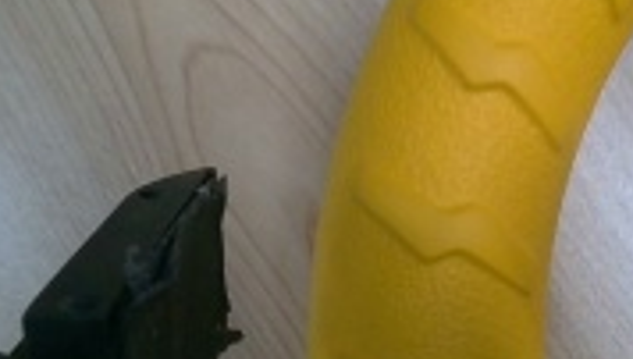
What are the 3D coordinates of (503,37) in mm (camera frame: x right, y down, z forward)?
(28, -21, 114)

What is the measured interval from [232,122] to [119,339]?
96 mm

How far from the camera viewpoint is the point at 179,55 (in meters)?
0.165

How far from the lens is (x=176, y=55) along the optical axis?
16.5cm

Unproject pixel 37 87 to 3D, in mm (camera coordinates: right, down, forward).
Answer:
(-58, -19, 168)

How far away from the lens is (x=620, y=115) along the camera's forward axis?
153 mm

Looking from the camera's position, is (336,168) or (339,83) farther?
(339,83)

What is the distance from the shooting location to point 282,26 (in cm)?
16.3

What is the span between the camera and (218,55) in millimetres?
164

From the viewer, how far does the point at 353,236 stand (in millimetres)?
119

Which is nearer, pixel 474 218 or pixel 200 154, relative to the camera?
pixel 474 218

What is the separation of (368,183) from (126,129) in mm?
67

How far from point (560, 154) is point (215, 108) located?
0.244 ft

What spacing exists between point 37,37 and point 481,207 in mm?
105

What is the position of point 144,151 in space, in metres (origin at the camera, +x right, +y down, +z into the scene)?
(-0.035, -0.006, 0.165)

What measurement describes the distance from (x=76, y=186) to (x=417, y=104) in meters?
0.082

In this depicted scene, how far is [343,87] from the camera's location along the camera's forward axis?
16.1 centimetres

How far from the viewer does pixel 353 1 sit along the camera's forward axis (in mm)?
161

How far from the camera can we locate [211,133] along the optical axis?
16.3cm
